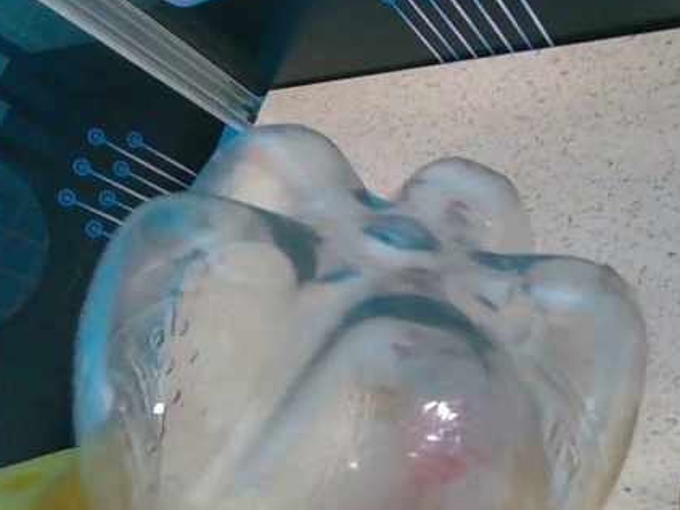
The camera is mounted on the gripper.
The distance from the camera to the surface at (438, 71) is 22.1 in.
The estimated depth of the surface at (352, 123) from the camera is 24.2 in.
From the camera's viewpoint, the closer of the surface at (66, 501) and the surface at (600, 97) is the surface at (66, 501).
The distance from the surface at (49, 282) to the surface at (523, 66) is 20.5 in.
Measured from the camera, the surface at (34, 189) is 26.2 in away.
